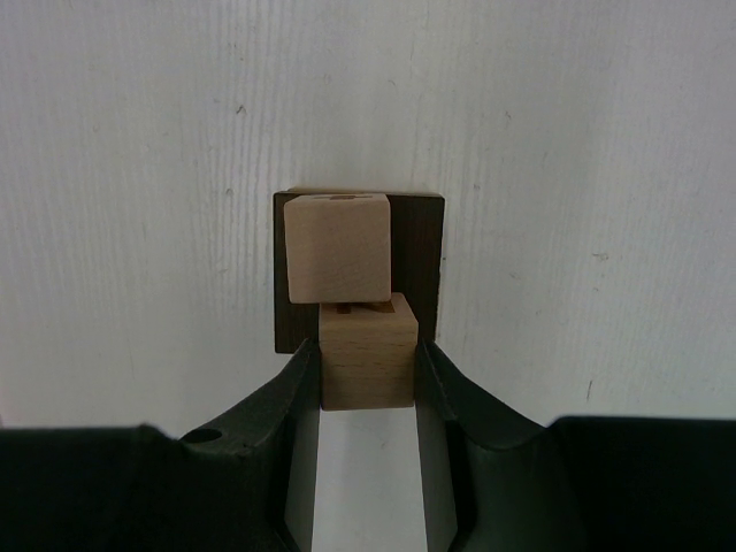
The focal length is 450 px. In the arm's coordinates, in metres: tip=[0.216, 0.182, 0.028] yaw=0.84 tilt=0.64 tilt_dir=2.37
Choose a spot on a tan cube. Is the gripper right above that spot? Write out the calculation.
Tan cube: at (366, 346)
Spot straight below the gripper: (372, 337)
Offset right in the image ≈ -0.002 m
Offset up in the image ≈ 0.002 m
Image right, in the arm's axes = (cos(yaw), sin(yaw)) = (cos(0.84), sin(0.84)) = (0.667, 0.745)
Image up, in the arm's axes = (-sin(yaw), cos(yaw)) = (-0.745, 0.667)
Move = offset right * image right + offset up * image up = -0.002 * (0.667, 0.745) + 0.002 * (-0.745, 0.667) = (-0.003, 0.000) m
Goal = tip + move = (0.216, 0.182) + (-0.003, 0.000) = (0.213, 0.182) m
Distance to move = sqrt((-0.003)^2 + 0.000^2) = 0.003 m
Lined up (within 0.02 m)? 0.003 < 0.02, so yes
